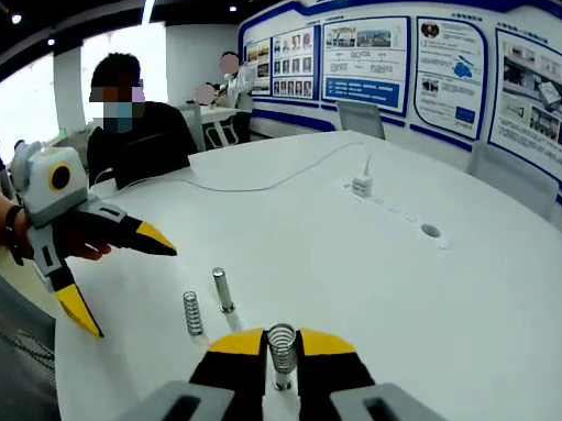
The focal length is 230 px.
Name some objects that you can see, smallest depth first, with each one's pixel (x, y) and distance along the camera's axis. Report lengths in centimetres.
1. white power strip: [431, 232], 35.4 cm
2. white plug adapter: [361, 185], 44.5 cm
3. black laptop: [158, 154], 54.1 cm
4. gray mesh chair: [365, 119], 148.9 cm
5. blue white poster board: [365, 59], 191.7 cm
6. blue white poster board: [294, 63], 282.9 cm
7. blue white poster board: [257, 53], 342.5 cm

